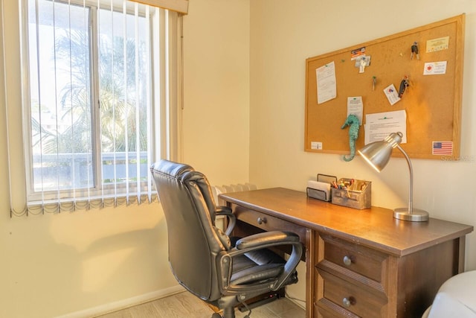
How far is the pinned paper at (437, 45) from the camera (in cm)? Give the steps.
Endpoints: (426, 46), (449, 42)
True size ≈ 10.9 cm
Size in pixels = √((449 − 426)² + (46 − 42)²) = 23 px
Focal length ≈ 310 px
Distance from the camera = focal length × true size / size in pixels = 310 × 10.9 / 23 = 146.9 cm
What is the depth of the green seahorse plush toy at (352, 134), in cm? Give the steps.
Endpoints: (352, 113), (344, 160)
True size ≈ 27.5 cm
Size in pixels = √((352 − 344)² + (160 − 113)²) = 48 px
Distance from the camera = focal length × true size / size in pixels = 310 × 27.5 / 48 = 177.6 cm
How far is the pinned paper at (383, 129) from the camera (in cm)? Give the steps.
Endpoints: (364, 127), (406, 127)
True size ≈ 23.0 cm
Size in pixels = 406 − 364 = 42 px
Distance from the camera = focal length × true size / size in pixels = 310 × 23.0 / 42 = 169.8 cm
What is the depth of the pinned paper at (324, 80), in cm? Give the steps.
Endpoints: (325, 64), (327, 101)
True size ≈ 23.6 cm
Size in pixels = √((327 − 325)² + (101 − 64)²) = 37 px
Distance from the camera = focal length × true size / size in pixels = 310 × 23.6 / 37 = 197.7 cm
